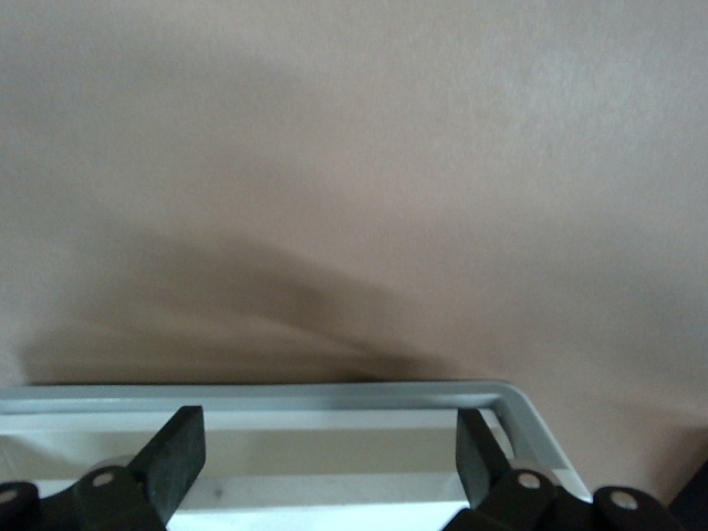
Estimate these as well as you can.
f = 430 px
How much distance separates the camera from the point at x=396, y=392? approximately 217 millimetres
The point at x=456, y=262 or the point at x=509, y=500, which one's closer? the point at x=509, y=500
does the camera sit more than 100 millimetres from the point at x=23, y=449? yes
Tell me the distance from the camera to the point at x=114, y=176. approximately 182 millimetres
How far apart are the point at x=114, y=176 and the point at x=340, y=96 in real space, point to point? approximately 102 millimetres
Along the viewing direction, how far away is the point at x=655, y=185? approximately 187 millimetres
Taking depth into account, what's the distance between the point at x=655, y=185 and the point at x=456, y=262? approximately 92 millimetres
